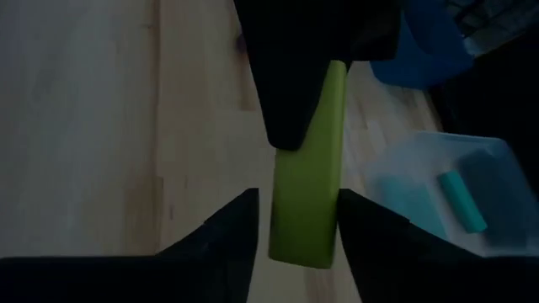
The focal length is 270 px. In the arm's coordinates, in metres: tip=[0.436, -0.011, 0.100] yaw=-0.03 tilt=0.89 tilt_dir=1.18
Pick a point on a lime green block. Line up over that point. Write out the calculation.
Lime green block: at (307, 167)
Where the gripper would land: (298, 199)
Offset right in the picture ≈ -0.007 m (as if seen from straight overhead; perspective puts the point's pixel right of the landing spot)
Offset up in the picture ≈ 0.006 m
Picture right, in the arm's axes = (cos(yaw), sin(yaw)) = (cos(-0.03), sin(-0.03)) = (1.000, -0.030)
Picture up, in the arm's axes = (-sin(yaw), cos(yaw)) = (0.030, 1.000)
Move = offset right × picture right + offset up × picture up = -0.007 × (1.000, -0.030) + 0.006 × (0.030, 1.000) = (-0.007, 0.006) m
Goal = tip + move = (0.436, -0.011) + (-0.007, 0.006) = (0.429, -0.005) m
Length of the move = √((-0.007)² + 0.006²) = 0.009 m
Lined up to begin with (within 0.02 m)? 0.009 < 0.02, so yes
